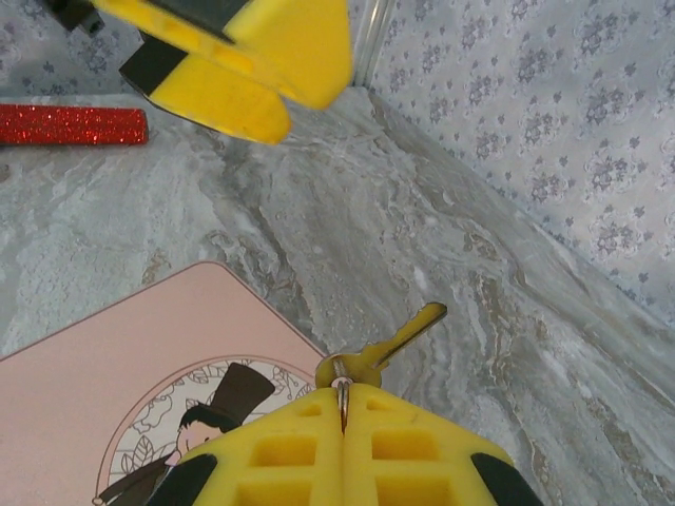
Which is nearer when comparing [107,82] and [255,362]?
[255,362]

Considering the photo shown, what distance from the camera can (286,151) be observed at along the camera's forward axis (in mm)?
559

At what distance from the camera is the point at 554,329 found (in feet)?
1.443

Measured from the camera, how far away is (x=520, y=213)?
600 millimetres

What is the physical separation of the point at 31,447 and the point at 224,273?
0.131m

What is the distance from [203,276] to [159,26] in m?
0.184

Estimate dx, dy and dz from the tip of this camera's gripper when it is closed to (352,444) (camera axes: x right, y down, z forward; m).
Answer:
(0.001, -0.004, -0.027)

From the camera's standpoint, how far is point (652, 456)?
0.354 metres

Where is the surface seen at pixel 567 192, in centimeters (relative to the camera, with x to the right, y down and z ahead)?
(32.5, -8.7, 58.1)

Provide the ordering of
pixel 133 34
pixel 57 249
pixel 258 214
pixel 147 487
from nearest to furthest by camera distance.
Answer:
pixel 147 487 < pixel 57 249 < pixel 258 214 < pixel 133 34

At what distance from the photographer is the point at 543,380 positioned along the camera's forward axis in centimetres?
38.5

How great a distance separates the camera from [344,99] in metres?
0.736

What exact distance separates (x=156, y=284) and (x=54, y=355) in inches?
2.53

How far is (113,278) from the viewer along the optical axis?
1.135 ft

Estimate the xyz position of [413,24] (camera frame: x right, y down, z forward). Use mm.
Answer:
(132, -402, 719)

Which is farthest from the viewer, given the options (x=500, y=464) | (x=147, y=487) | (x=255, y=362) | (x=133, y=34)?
(x=133, y=34)

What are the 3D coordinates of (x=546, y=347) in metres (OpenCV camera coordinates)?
(0.212, 0.096, 0.417)

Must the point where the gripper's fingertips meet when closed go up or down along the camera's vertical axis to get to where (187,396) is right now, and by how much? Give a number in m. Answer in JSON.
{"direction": "down", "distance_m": 0.036}

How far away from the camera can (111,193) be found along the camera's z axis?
1.368 feet

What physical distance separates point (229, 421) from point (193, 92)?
0.158 m

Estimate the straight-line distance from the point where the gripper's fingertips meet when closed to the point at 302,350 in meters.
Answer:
0.151

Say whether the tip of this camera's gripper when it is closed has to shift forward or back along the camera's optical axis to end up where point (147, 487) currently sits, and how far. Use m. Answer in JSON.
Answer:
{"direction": "forward", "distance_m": 0.080}

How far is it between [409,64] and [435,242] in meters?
0.414

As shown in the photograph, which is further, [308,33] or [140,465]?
[140,465]

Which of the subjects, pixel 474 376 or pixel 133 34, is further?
pixel 133 34

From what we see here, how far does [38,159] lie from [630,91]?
0.679 metres

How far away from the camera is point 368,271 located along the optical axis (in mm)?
432
